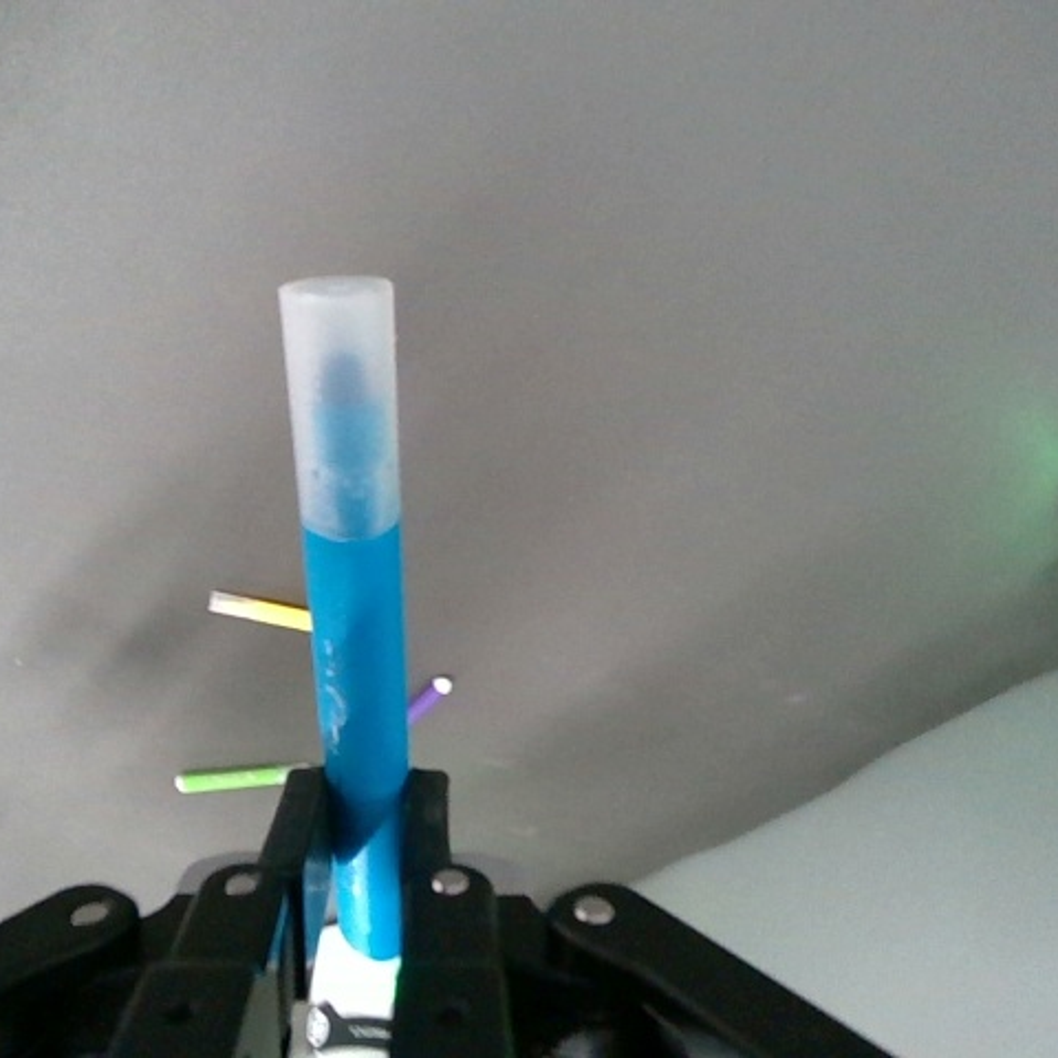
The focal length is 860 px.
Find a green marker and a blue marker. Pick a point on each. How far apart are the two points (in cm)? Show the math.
Green marker: at (254, 776), depth ≈ 85.3 cm
Blue marker: at (338, 320), depth ≈ 11.1 cm
Difference across the image ≈ 30.7 cm
Depth difference = 85.3 - 11.1 = 74.2 cm
Straight-line distance = √(difference across the image² + depth difference²) = √(30.7² + 74.2²) = 80.3 cm
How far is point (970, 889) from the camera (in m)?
0.76
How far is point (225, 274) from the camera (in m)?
0.48
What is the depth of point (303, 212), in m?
0.46
